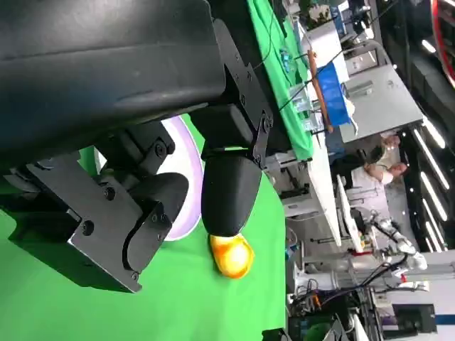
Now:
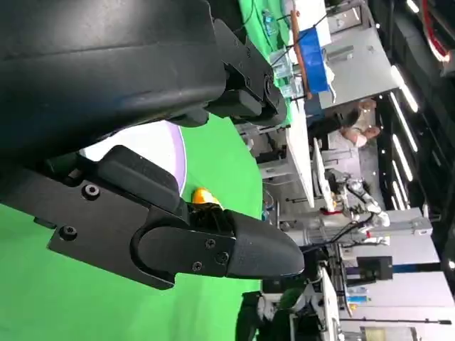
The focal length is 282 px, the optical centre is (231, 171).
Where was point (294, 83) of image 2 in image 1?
[315, 117]
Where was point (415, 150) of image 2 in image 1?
[447, 188]
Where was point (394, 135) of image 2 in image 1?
[422, 172]
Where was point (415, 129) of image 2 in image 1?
[444, 166]
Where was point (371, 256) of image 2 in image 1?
[409, 304]
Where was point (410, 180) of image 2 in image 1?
[445, 219]
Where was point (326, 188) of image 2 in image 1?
[353, 227]
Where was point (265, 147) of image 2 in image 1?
[287, 186]
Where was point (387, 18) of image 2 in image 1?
[404, 59]
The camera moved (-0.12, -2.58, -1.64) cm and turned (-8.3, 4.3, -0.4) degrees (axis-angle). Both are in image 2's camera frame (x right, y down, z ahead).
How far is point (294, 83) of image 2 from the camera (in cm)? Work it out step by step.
Match in image 1: (315, 117)
Lens distortion: small
Corrected for the turn = (315, 117) rotated by (8.3, -4.3, 0.4) degrees = (296, 75)
Parallax in y = 75 - 83 = -8 px, too small to triangulate
Estimated depth ≈ 106.1 cm
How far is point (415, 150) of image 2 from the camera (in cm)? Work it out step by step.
Match in image 1: (447, 188)
Lens distortion: small
Corrected for the turn = (447, 188) rotated by (8.3, -4.3, 0.4) degrees = (415, 149)
Parallax in y = 149 - 150 = -1 px, too small to triangulate
Estimated depth ≈ 484.7 cm
